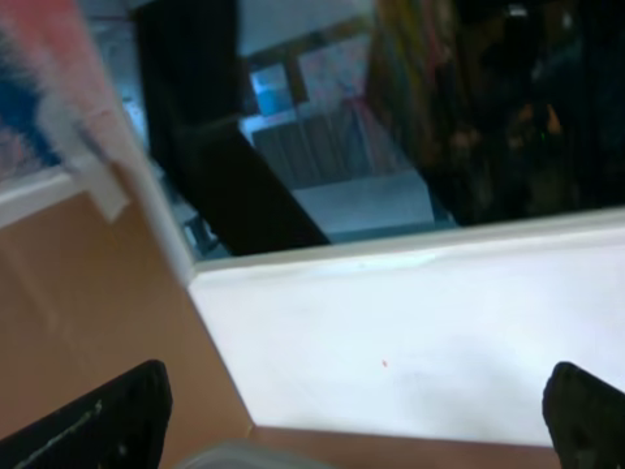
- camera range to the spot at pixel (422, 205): 0.59 m
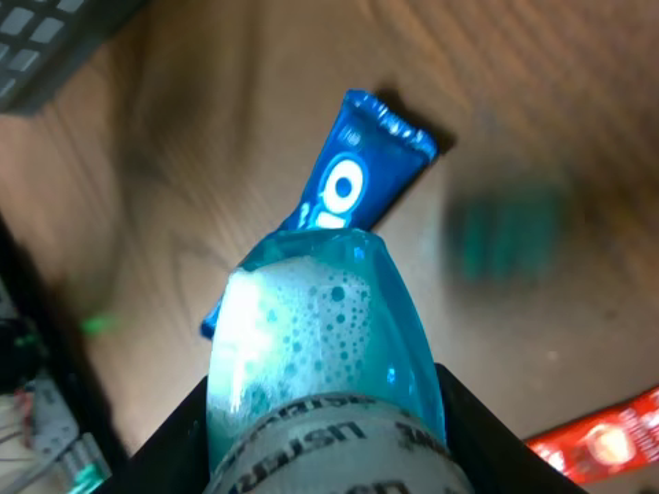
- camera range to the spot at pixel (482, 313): 0.25 m
